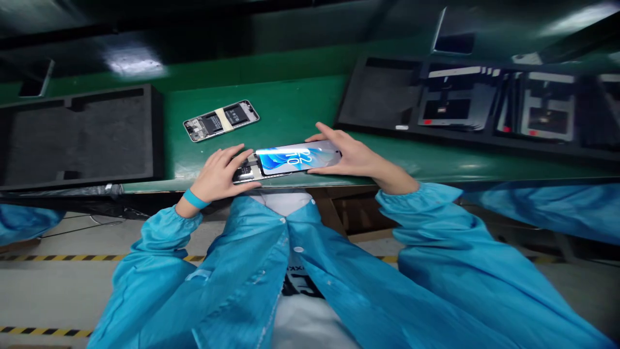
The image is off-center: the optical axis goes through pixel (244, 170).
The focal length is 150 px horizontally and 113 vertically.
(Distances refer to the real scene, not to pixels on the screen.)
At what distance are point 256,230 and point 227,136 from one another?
0.333 meters

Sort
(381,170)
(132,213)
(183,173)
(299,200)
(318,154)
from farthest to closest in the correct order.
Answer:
(132,213) > (299,200) > (183,173) > (318,154) > (381,170)

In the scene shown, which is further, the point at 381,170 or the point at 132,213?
the point at 132,213

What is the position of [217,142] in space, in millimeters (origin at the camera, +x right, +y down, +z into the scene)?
(-62, -87, 350)

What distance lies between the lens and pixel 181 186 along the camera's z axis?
13.58 inches

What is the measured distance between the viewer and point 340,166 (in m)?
0.271

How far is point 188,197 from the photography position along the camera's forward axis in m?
0.289

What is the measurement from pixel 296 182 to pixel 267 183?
0.061 m

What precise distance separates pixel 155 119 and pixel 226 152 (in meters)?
0.207

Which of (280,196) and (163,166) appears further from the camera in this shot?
(280,196)

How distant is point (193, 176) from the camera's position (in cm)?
34.4

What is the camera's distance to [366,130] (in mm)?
320

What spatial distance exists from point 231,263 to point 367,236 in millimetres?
970

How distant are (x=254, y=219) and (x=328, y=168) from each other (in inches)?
11.15

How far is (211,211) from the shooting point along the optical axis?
1.002 m

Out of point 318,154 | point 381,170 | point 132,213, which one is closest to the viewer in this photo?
point 381,170

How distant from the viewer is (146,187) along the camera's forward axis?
14.30 inches

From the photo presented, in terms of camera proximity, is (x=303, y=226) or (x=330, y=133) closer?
(x=330, y=133)

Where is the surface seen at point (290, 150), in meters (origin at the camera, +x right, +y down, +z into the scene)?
(0.094, -0.055, 0.307)

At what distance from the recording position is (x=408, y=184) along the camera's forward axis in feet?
0.828

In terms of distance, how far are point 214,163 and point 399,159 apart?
37.7cm

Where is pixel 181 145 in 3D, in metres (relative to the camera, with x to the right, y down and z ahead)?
(-0.151, -0.080, 0.363)

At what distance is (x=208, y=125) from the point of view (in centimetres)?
35.1
